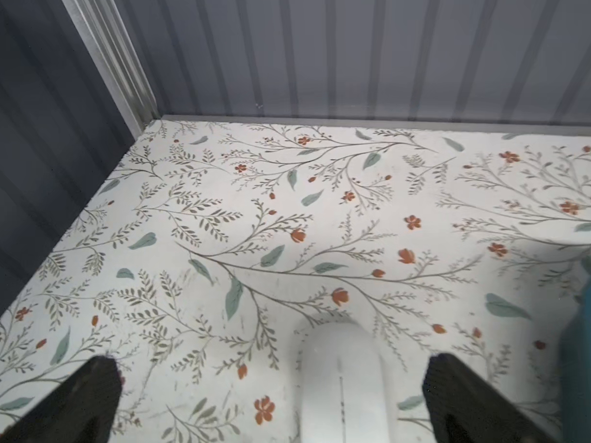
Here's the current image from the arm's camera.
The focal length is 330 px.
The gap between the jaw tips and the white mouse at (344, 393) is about 15 centimeters.
